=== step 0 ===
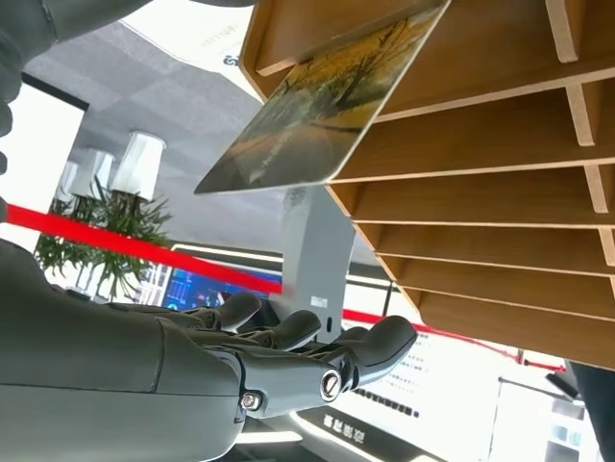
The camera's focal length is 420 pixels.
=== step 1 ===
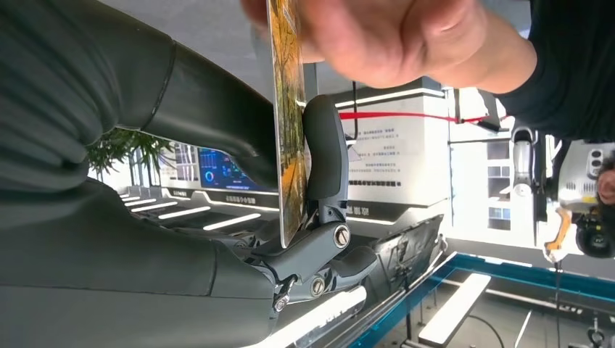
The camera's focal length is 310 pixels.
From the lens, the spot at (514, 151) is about 175 cm away.
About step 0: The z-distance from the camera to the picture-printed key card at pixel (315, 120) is 10 cm.
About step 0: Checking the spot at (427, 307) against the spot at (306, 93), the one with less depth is the spot at (306, 93).
